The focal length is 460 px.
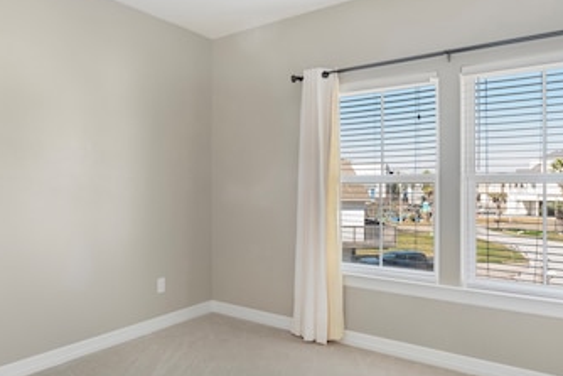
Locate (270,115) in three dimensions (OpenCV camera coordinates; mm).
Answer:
(-127, -645, 4152)

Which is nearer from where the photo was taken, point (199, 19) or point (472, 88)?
point (472, 88)

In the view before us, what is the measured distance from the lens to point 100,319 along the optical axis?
3372 mm

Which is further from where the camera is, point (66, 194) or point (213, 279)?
point (213, 279)

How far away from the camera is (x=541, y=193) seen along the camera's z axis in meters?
3.17

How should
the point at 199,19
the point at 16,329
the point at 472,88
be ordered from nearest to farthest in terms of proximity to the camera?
1. the point at 16,329
2. the point at 472,88
3. the point at 199,19

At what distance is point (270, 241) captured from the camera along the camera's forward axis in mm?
4149

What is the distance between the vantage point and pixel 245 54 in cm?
431

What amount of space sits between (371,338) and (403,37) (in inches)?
88.9

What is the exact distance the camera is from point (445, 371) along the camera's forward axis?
129 inches

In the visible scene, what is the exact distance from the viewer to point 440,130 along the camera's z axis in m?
3.43

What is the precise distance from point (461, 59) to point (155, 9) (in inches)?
92.9

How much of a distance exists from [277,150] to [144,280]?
1.62 metres

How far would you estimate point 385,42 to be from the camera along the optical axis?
3.61 meters

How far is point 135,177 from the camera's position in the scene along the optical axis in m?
3.72

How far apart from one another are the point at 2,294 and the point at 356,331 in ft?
8.51

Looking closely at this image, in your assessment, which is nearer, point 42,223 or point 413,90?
point 42,223

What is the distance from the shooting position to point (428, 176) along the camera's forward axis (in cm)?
353

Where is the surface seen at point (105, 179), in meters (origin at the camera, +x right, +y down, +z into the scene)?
(-1.40, -0.07, 3.46)

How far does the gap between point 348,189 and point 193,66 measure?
1.85 metres

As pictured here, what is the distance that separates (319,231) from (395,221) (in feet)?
1.89

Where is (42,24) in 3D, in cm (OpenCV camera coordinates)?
(-165, -113, 299)

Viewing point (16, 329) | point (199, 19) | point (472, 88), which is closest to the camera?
point (16, 329)
